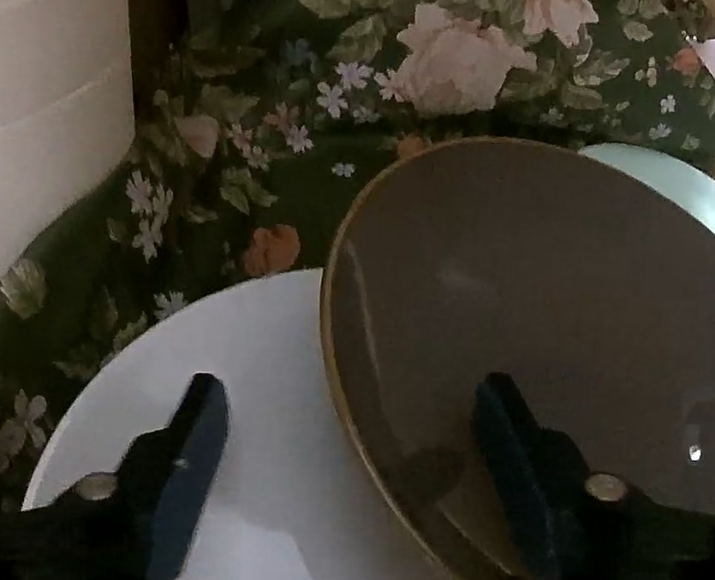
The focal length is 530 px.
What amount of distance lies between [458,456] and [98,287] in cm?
9.8

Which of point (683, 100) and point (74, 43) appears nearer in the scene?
point (74, 43)

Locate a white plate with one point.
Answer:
[267,520]

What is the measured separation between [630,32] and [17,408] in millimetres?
271

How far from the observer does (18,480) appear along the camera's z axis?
111 mm

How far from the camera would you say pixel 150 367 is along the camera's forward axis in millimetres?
130

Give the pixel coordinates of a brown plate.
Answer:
(541, 332)

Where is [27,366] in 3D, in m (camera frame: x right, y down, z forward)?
(-0.078, 0.020, 0.106)

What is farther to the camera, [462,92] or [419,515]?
[462,92]

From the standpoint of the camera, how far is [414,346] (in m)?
0.134

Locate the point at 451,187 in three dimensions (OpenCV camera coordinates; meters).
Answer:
(0.032, -0.035, 0.175)

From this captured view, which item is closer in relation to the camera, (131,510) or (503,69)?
(131,510)

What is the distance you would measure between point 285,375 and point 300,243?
0.069m

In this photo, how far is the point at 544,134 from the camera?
0.245 meters

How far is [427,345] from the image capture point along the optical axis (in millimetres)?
137

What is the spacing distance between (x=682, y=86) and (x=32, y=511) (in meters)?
0.301

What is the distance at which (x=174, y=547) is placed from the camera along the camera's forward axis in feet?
0.258

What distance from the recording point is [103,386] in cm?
12.1

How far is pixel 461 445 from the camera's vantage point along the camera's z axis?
0.385 feet
